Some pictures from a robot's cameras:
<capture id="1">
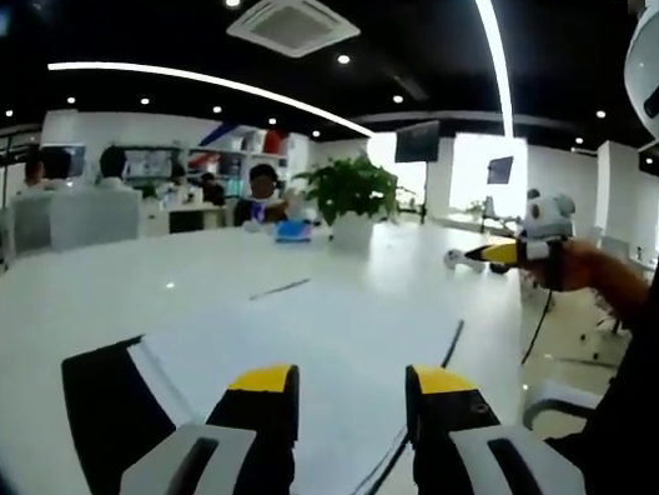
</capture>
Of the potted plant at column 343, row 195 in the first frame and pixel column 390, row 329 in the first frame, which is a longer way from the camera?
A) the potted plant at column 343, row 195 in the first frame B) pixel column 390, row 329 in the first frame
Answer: A)
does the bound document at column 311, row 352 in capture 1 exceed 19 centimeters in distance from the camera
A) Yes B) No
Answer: A)
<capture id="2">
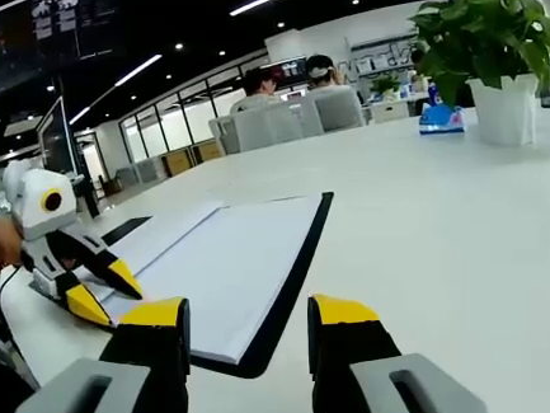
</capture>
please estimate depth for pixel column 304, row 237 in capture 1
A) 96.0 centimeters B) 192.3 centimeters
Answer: A)
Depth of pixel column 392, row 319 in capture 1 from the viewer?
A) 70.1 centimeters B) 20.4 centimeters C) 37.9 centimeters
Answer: C)
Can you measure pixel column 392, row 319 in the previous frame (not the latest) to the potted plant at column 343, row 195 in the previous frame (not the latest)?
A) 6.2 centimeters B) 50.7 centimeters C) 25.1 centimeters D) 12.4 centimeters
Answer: B)
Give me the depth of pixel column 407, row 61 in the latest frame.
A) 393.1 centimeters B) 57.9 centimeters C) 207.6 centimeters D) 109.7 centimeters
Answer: A)
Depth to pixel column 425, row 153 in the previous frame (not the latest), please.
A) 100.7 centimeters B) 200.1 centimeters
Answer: B)
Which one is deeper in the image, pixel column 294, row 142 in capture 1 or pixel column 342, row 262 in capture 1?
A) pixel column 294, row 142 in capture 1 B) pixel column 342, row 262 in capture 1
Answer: A)
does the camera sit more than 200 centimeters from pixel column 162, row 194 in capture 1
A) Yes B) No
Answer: A)
